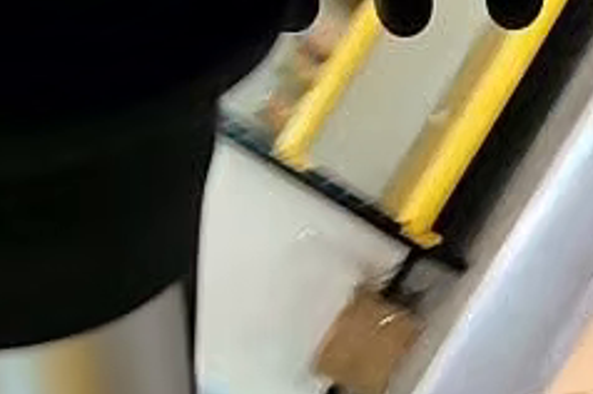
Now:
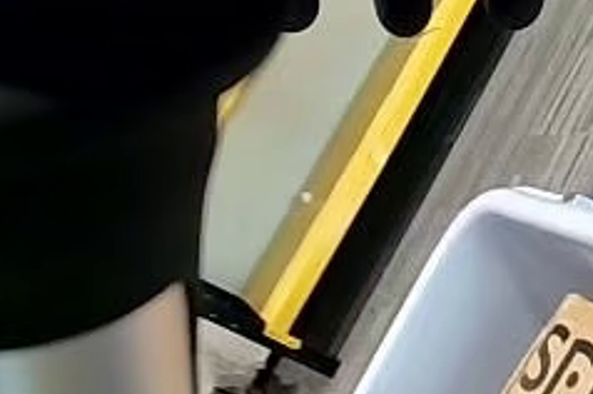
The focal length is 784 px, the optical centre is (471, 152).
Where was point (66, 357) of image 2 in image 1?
on the gripper
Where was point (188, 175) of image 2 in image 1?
on the gripper
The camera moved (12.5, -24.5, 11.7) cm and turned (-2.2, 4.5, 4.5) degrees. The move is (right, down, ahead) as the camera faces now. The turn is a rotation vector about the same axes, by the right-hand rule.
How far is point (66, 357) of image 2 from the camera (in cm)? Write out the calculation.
In image 1: it moves with the camera, so can't triangulate
Depth by eye ≈ 6.2 cm
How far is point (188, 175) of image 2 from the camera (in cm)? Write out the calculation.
In image 1: it moves with the camera, so can't triangulate
Depth by eye ≈ 6.2 cm
